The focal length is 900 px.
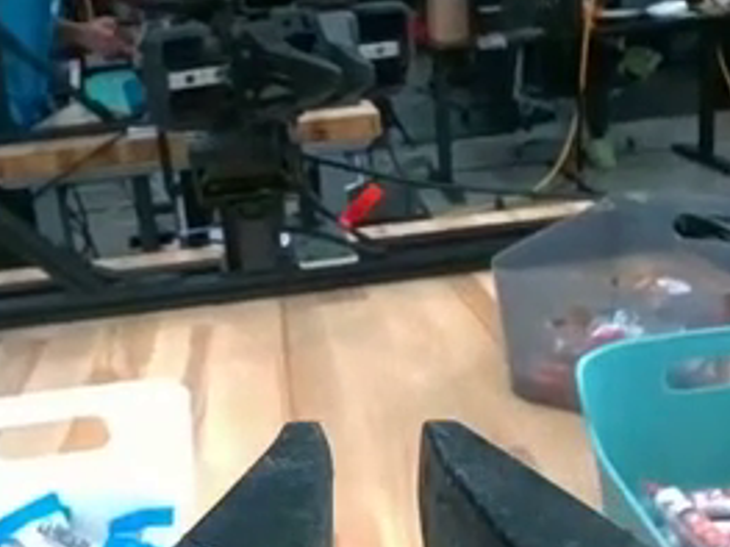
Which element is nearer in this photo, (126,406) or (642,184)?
(126,406)

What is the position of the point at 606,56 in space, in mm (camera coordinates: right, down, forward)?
(1138, -1023, 4403)

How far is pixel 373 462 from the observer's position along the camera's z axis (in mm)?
479

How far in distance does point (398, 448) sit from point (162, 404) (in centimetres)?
14.7

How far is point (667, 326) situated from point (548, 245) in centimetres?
12.8

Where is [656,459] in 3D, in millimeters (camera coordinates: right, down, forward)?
(130, 84, 409)

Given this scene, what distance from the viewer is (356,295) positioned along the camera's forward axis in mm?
740

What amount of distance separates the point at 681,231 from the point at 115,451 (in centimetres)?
41.6

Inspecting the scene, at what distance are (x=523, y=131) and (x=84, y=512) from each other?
442.4 cm

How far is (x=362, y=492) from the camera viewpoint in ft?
1.47

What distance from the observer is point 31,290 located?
0.77 meters

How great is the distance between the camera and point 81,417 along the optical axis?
408mm

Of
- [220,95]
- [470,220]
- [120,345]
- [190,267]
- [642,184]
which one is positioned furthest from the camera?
[642,184]

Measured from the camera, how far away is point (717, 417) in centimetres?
41.0

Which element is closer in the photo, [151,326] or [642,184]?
[151,326]

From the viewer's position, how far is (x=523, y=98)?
4.48 meters

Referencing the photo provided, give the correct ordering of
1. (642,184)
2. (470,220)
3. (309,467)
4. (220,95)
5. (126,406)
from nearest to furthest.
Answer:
(309,467), (126,406), (220,95), (470,220), (642,184)

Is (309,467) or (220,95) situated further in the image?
(220,95)

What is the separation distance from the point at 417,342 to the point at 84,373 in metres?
0.24

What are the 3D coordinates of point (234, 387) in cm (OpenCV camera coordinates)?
(-8.6, 7.5, 58.4)

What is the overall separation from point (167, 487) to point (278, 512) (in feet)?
1.14

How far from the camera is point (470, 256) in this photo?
0.77m

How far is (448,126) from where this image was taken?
4403mm
